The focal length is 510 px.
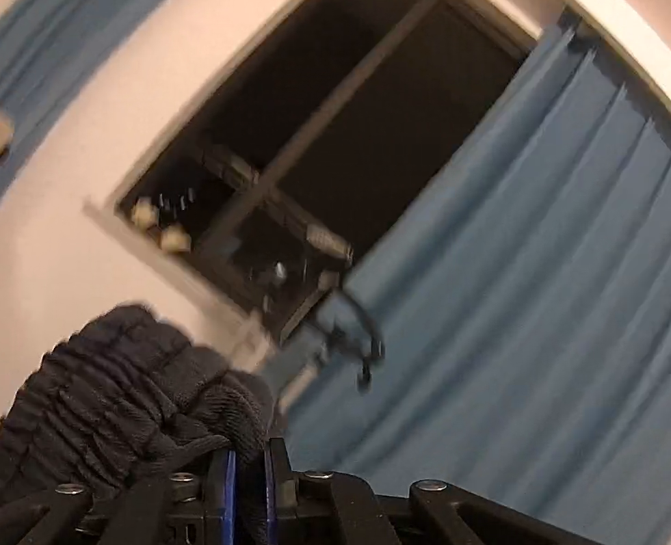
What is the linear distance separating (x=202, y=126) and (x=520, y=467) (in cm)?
155.9

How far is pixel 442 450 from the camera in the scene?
1538 millimetres

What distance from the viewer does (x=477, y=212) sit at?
1.560 metres

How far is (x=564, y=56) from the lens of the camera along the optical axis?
1620mm

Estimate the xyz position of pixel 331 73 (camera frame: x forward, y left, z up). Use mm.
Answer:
(1720, -5, 701)

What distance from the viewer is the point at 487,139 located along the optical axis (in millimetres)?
1532

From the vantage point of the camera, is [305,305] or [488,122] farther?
[488,122]

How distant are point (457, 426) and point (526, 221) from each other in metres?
0.686

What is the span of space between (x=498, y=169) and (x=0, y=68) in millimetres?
1676

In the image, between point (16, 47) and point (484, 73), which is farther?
point (484, 73)

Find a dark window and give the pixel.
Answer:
[324, 144]

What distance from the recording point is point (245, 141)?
1.681 meters

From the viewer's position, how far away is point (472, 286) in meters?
1.571

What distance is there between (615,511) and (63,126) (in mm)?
2418

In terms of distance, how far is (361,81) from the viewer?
1716mm

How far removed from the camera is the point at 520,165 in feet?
5.162

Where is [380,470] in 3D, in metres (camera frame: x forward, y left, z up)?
(1.510, -0.153, -0.604)

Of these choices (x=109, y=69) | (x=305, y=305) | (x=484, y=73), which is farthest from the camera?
(x=484, y=73)

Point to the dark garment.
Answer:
(126, 390)
